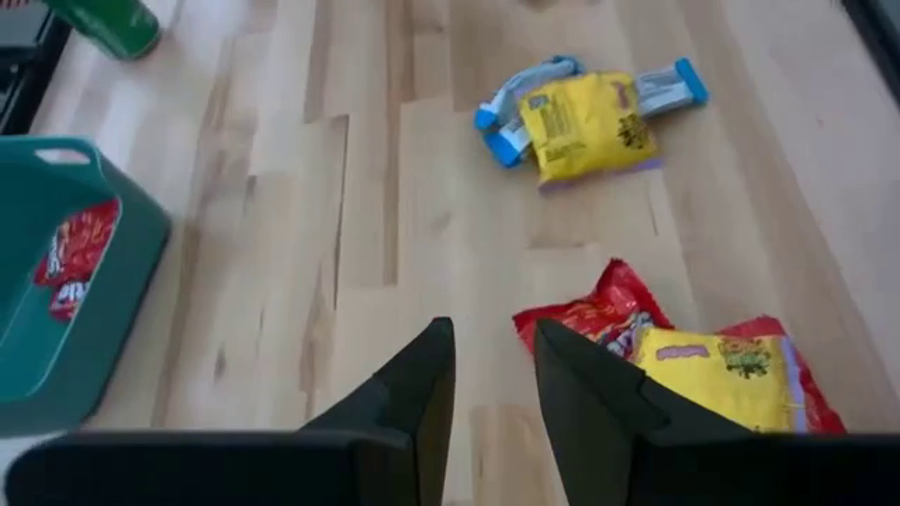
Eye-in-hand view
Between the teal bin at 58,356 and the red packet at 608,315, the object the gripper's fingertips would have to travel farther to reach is the teal bin.
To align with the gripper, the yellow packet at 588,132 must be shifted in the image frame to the left.
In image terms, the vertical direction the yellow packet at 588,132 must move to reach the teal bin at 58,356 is down.
